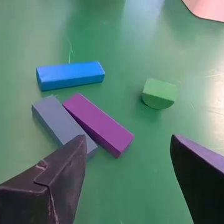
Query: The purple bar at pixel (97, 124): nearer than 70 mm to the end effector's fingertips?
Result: no
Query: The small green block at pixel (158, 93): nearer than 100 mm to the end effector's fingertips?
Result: no
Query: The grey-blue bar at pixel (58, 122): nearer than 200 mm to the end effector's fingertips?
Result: yes
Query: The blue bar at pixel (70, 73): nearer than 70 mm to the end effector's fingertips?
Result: no
